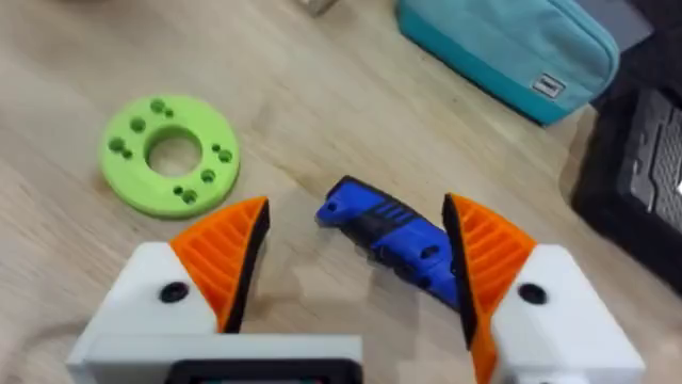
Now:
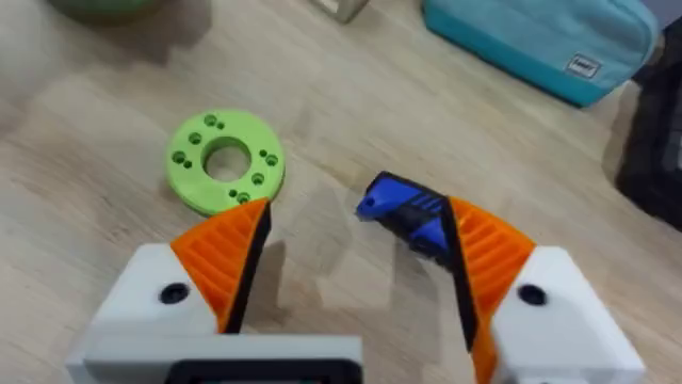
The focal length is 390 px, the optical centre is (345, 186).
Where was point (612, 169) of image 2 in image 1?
[568, 188]
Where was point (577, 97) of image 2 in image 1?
[539, 115]
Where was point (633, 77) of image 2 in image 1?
[591, 101]
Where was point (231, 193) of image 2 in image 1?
[176, 190]
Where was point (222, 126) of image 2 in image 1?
[170, 114]
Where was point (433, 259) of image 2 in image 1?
[392, 271]
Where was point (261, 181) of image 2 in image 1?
[212, 179]
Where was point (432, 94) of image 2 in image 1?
[400, 99]
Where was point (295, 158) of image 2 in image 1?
[252, 155]
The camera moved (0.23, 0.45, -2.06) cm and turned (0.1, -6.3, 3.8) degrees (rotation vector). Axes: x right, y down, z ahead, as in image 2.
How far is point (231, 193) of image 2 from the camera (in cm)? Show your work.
Match in image 1: (176, 190)
Lens distortion: small
Corrected for the turn = (176, 190) rotated by (-0.1, 6.3, -3.8) degrees = (225, 200)
Disparity in y = 200 − 193 = 7 px, too small to triangulate
Depth ≈ 30.1 cm
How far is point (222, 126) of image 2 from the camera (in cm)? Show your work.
Match in image 1: (170, 114)
Lens distortion: small
Corrected for the turn = (170, 114) rotated by (-0.1, 6.3, -3.8) degrees = (215, 128)
Disparity in x = 215 − 222 = -7 px, too small to triangulate
Depth ≈ 31.5 cm
